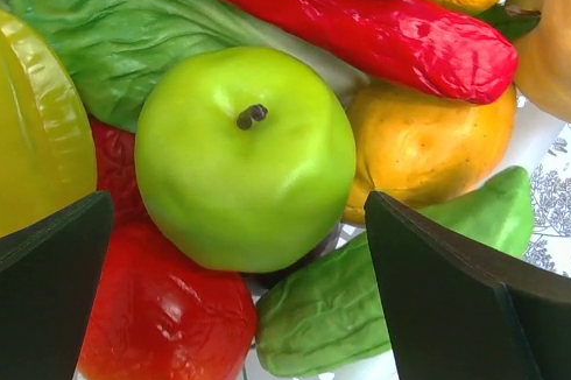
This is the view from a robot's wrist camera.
After a horizontal flip of the picture, would the green apple sit further to the right or left than the red chili at 395,35?
=> Right.
When a scanner sweeps this picture from top to bottom, does it reach the green apple later than the red chili at 395,35?
=> Yes.
What sign is the red chili at 395,35's horizontal offset from centre if rightward counts as positive, positive or negative?
=> Positive.
